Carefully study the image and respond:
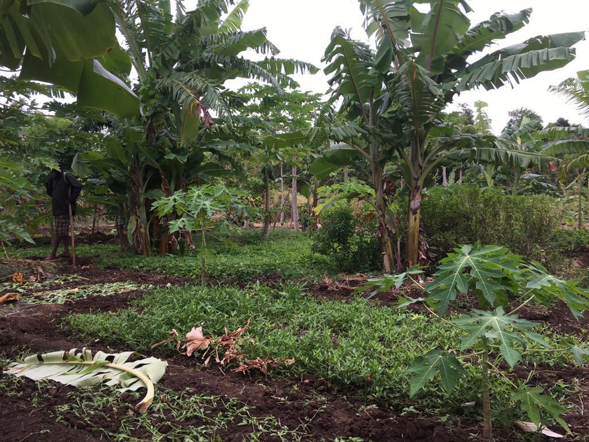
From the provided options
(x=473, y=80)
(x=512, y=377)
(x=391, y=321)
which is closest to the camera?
(x=512, y=377)

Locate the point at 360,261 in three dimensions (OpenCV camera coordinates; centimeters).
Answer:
(119, 72, 690)

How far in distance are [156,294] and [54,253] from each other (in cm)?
491

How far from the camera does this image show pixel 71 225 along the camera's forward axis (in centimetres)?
741

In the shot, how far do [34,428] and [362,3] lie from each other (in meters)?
6.47

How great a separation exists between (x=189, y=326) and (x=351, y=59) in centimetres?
441

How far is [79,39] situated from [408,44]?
18.8 ft

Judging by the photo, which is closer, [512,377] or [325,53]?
[512,377]

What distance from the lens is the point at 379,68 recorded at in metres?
5.72

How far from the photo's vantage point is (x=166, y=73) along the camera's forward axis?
8.33 meters

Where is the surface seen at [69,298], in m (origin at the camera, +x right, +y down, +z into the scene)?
(-2.91, 1.01, 5.00)

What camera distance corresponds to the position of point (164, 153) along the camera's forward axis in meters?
8.64

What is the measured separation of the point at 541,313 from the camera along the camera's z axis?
14.6 feet

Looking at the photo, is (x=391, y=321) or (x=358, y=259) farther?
(x=358, y=259)

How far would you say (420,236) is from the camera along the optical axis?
6293 millimetres

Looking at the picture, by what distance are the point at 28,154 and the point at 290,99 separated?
20.7 ft

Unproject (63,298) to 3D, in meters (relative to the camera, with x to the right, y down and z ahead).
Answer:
(-2.98, 1.00, 4.98)

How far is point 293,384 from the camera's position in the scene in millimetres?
2660

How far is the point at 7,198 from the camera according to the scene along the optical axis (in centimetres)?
720

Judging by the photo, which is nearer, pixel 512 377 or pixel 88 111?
pixel 512 377

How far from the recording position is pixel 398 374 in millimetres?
2607

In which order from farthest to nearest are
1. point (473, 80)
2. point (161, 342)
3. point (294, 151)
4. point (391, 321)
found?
1. point (294, 151)
2. point (473, 80)
3. point (391, 321)
4. point (161, 342)

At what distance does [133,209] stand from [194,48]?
378 centimetres
